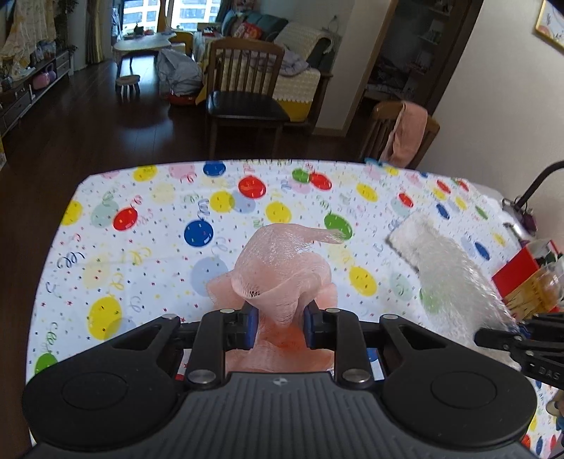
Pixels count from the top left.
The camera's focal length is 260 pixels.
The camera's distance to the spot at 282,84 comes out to 5 ft.
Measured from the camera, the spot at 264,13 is 8 ft away.
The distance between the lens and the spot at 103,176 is 1 ft.
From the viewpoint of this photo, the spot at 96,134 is 5 ft away.
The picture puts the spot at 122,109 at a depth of 6 ft.
